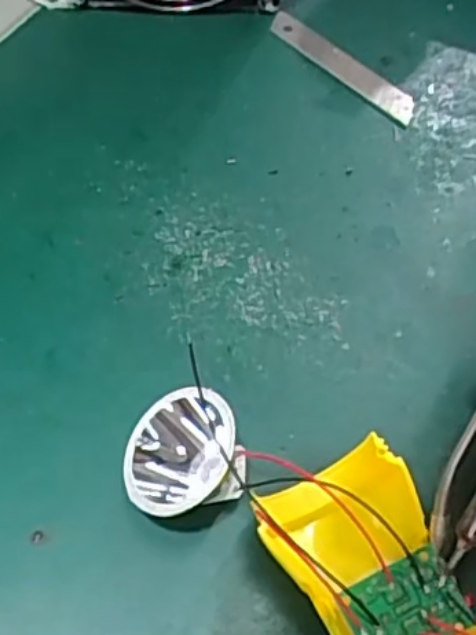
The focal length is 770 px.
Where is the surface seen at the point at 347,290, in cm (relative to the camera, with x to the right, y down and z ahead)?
(4.6, -1.2, 32.9)

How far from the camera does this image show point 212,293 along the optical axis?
0.32m

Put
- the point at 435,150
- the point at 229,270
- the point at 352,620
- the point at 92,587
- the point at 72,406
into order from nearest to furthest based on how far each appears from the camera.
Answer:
the point at 352,620 < the point at 92,587 < the point at 72,406 < the point at 229,270 < the point at 435,150

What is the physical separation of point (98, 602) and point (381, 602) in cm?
9.2

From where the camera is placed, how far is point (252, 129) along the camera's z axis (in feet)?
1.24

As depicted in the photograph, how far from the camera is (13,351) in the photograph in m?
0.30

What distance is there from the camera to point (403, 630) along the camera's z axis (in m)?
0.23

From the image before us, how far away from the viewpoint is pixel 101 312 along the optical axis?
12.37 inches

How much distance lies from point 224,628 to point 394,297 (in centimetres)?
15.1

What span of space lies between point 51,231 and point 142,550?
147 mm

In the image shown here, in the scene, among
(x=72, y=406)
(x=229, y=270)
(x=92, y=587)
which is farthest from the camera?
(x=229, y=270)

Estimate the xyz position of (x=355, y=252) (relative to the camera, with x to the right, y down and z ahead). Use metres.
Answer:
(0.051, -0.029, 0.340)

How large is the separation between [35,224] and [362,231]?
0.15 metres

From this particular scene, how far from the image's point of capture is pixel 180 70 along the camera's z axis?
399mm

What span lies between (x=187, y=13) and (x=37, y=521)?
0.952 feet

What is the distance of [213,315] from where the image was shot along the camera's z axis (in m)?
0.32

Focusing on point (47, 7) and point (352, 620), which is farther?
point (47, 7)

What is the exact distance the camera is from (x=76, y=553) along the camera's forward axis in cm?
26.1

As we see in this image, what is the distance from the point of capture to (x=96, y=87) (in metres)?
0.39

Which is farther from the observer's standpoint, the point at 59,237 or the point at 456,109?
the point at 456,109

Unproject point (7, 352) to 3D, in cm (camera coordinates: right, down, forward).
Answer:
(-9.2, 1.4, 30.2)

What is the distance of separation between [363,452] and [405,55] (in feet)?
0.79

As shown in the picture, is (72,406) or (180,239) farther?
(180,239)
